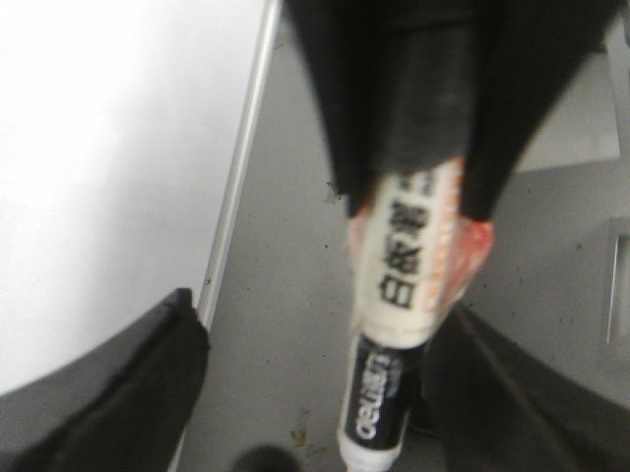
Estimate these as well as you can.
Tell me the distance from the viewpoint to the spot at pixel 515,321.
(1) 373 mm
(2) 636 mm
2
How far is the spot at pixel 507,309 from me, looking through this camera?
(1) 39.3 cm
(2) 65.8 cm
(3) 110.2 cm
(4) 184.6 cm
2
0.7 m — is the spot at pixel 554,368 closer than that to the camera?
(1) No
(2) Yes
2
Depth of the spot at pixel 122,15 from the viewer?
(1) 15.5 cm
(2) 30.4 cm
2
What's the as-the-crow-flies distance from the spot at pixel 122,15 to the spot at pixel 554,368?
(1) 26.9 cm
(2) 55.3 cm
2
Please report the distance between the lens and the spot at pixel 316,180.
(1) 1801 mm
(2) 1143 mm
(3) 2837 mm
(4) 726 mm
2
